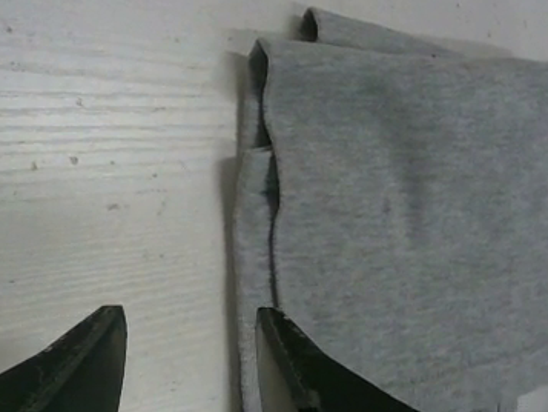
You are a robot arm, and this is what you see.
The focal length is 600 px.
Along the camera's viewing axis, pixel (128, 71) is 20.6 cm out.
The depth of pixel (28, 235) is 18.1 cm.
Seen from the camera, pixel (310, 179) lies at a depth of 23.6 cm.
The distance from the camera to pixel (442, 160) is 26.3 cm.
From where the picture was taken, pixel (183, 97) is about 21.9 cm away.
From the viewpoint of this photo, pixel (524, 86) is 26.9 cm away.
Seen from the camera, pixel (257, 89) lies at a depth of 23.5 cm.
